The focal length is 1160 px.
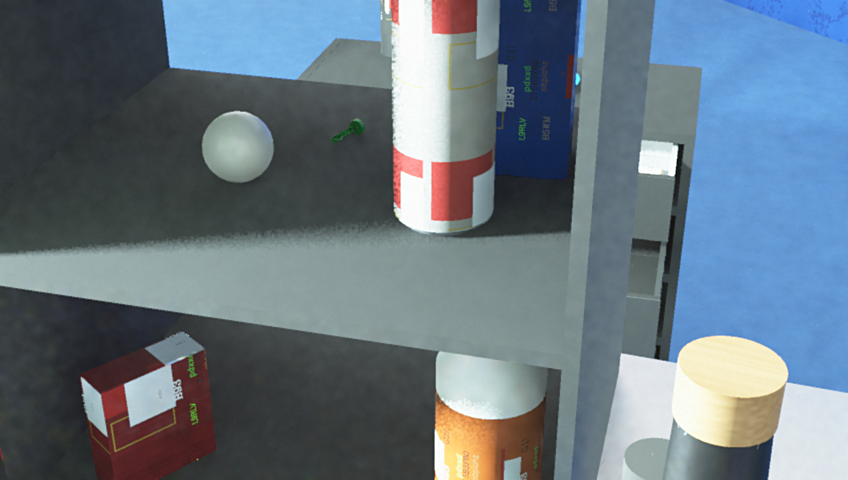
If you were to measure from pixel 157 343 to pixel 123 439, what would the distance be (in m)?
0.062

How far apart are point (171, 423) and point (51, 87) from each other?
0.707 feet

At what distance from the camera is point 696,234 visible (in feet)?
9.228

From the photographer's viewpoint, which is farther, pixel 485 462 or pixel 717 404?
pixel 485 462

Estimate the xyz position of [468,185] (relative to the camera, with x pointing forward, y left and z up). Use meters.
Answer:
(0.588, -0.023, 0.028)

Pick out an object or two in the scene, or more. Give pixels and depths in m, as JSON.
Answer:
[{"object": "bottle", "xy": [488, 419], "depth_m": 0.630}, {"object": "bolt", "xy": [354, 128], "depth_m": 0.713}]

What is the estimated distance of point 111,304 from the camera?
785 millimetres

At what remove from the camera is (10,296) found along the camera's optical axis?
2.188 feet

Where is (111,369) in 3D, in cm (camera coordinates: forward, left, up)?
(69.3, 18.7, -7.7)

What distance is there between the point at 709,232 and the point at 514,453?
7.462ft

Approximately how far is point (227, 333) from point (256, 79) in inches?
7.78

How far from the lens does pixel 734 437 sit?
12.58 inches

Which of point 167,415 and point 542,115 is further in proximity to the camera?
point 167,415

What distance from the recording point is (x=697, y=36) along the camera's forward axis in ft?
13.490

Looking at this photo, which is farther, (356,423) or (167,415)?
(356,423)

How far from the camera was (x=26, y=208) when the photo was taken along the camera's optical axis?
0.631 metres

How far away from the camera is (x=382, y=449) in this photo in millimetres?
754

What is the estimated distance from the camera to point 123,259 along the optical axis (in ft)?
1.907
